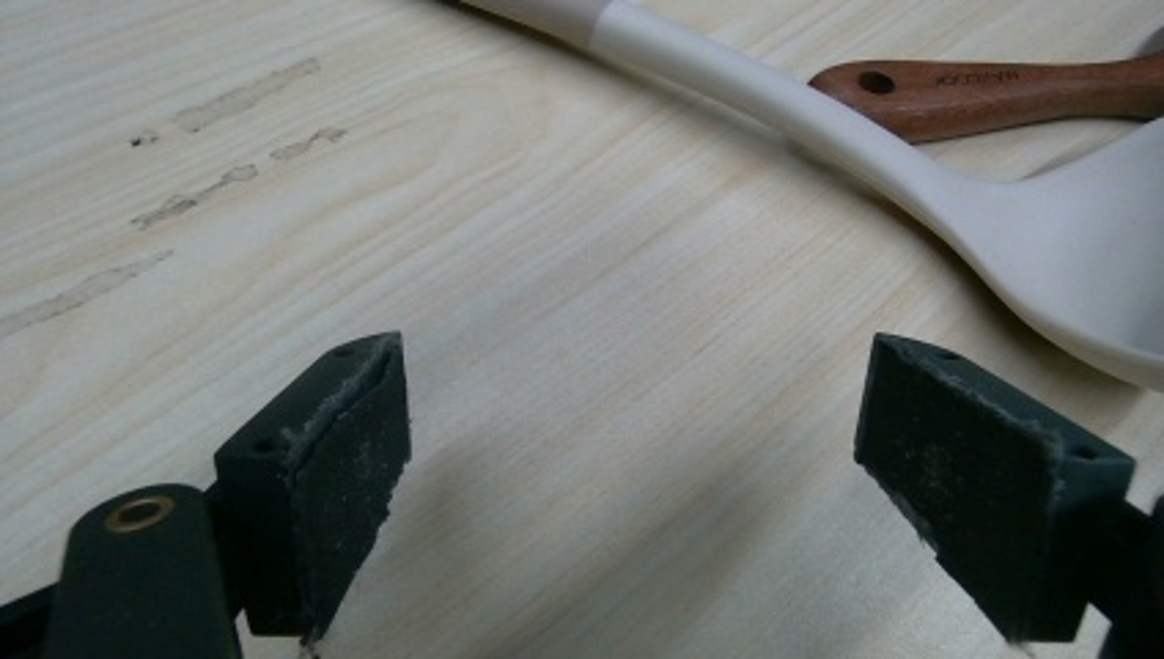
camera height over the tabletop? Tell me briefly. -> The camera is 12 cm above the tabletop.
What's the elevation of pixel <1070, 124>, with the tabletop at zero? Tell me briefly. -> Pixel <1070, 124> is 0 cm above the tabletop.
